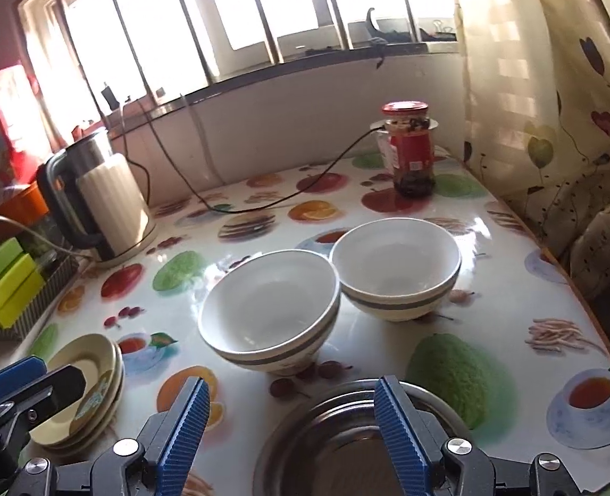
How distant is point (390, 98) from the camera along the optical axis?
593 millimetres

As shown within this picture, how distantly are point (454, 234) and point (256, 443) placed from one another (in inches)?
12.28

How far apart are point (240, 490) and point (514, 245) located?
0.36 m

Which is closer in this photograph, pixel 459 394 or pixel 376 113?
pixel 459 394

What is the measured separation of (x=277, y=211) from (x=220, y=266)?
14.6 centimetres

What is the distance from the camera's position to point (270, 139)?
2.152 ft

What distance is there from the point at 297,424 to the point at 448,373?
124mm

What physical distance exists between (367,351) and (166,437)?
21.2 centimetres

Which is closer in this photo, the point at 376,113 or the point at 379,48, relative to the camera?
the point at 379,48

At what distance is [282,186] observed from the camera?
61.3cm

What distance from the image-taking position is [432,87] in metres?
0.57

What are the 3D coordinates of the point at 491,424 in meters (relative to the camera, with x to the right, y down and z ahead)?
(0.133, 0.117, 0.177)

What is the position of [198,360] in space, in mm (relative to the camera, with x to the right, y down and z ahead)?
(-105, 108, 293)

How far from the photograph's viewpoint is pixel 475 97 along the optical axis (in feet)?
1.58

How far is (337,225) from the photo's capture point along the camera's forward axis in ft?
1.45

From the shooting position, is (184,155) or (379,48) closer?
(379,48)

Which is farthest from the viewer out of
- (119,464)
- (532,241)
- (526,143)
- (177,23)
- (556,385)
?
(177,23)

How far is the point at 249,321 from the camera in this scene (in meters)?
0.27

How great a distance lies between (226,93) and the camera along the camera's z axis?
0.60 metres

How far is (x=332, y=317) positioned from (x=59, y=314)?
49.9 cm

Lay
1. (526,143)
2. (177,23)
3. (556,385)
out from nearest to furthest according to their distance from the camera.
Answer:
(556,385) → (526,143) → (177,23)

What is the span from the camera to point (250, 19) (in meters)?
0.58

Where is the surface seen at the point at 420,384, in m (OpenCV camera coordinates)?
(0.089, 0.100, 0.221)
